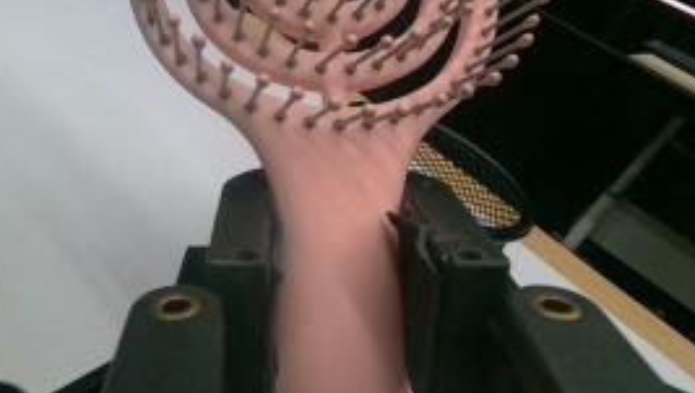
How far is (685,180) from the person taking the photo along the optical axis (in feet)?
5.083

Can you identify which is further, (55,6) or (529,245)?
(529,245)

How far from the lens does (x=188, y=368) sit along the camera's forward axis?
5.6cm

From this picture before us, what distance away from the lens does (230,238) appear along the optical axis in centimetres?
7.6

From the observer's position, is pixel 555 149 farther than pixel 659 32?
Yes

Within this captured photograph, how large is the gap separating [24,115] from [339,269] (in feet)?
0.929

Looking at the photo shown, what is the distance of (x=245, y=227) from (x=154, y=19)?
3.4 centimetres

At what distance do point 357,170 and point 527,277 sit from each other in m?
0.349

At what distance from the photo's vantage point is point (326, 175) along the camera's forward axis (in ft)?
0.271

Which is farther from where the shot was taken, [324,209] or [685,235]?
[685,235]

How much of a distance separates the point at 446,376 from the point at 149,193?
248 mm

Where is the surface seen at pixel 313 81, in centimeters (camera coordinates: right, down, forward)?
(-0.5, -1.6, 8.1)

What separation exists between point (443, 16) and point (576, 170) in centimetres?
166.4

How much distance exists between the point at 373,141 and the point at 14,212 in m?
0.219

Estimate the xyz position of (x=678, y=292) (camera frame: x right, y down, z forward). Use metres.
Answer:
(0.851, 0.249, 1.579)

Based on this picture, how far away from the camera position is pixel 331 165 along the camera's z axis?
0.083 metres

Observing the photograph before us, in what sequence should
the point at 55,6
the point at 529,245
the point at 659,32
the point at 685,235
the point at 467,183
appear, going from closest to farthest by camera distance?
1. the point at 467,183
2. the point at 55,6
3. the point at 529,245
4. the point at 659,32
5. the point at 685,235

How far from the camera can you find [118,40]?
0.420 meters

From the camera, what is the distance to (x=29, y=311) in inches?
8.09

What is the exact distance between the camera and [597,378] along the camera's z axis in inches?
2.33

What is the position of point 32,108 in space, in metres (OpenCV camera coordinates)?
(-0.180, -0.051, 0.304)

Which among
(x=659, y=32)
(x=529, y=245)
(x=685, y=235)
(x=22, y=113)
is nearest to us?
(x=22, y=113)

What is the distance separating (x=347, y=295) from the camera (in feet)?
0.271
